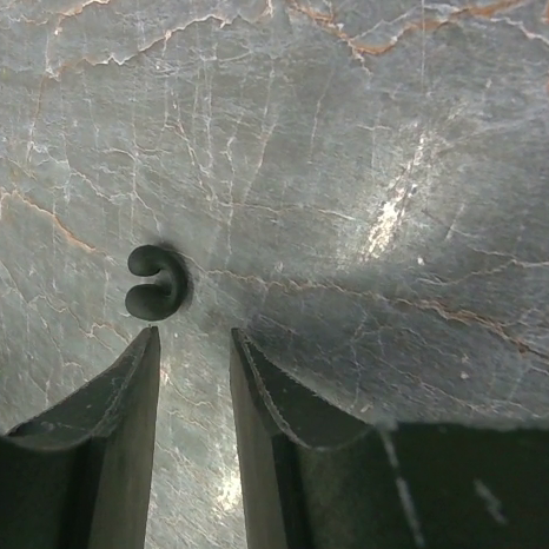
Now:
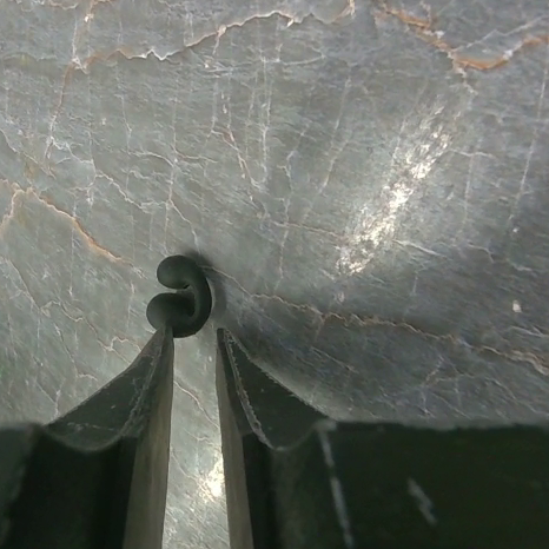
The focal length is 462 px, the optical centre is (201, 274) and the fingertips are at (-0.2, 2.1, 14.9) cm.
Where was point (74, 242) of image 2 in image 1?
[55, 237]
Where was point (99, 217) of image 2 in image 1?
[75, 212]
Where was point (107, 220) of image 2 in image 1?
[82, 215]
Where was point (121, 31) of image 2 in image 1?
[86, 41]
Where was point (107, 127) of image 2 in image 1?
[78, 129]
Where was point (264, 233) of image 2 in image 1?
[213, 214]
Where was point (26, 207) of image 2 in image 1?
[12, 209]
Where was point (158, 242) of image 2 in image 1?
[126, 230]
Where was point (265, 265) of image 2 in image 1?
[216, 243]
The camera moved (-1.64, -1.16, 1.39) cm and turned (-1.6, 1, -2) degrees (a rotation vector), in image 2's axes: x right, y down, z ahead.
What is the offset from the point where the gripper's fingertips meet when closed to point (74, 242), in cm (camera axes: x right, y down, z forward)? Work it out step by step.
In image 1: (55, 237)
Lens distortion: small
Corrected for the turn = (55, 237) rotated by (1.6, -1, 2) degrees = (47, 218)
Parallax in x = 47 − 74 = -27 px
Pixels from centre = 47 − 201 = -154 px
Depth = (focal length × move right − pixels from centre × move ahead) ÷ parallax = (462 × (-1.64) − (-154) × 1.39) ÷ (-27) = (-757.68 − (-214.06)) ÷ (-27) = -543.62 ÷ (-27) = 20.1 cm
Right of the camera = (x − centre x) × depth ÷ focal length = (74 − 201) × 20.1 ÷ 462 = -5.5 cm
Down from the camera = (y − centre y) × depth ÷ focal length = (242 − 274) × 20.1 ÷ 462 = -1.4 cm
Offset = (right, down, depth) − fingertips = (-5.5, -1.4, 20.1) − (-0.2, 2.1, 14.9) = (-5.3, -3.5, 5.2) cm
Would closing now pinch that exact spot? no
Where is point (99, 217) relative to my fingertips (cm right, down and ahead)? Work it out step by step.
In image 1: (75, 212)
Lens distortion: small
Corrected for the turn = (75, 212) rotated by (1.6, -1, 2) degrees = (68, 194)
Parallax in x = 68 − 99 = -31 px
Pixels from centre = 68 − 201 = -133 px
Depth = (focal length × move right − pixels from centre × move ahead) ÷ parallax = (462 × (-1.64) − (-133) × 1.39) ÷ (-31) = (-757.68 − (-184.87)) ÷ (-31) = -572.81 ÷ (-31) = 18.5 cm
Right of the camera = (x − centre x) × depth ÷ focal length = (99 − 201) × 18.5 ÷ 462 = -4.1 cm
Down from the camera = (y − centre y) × depth ÷ focal length = (217 − 274) × 18.5 ÷ 462 = -2.3 cm
Offset = (right, down, depth) − fingertips = (-4.1, -2.3, 18.5) − (-0.2, 2.1, 14.9) = (-3.9, -4.4, 3.6) cm
Would closing now pinch that exact spot? no
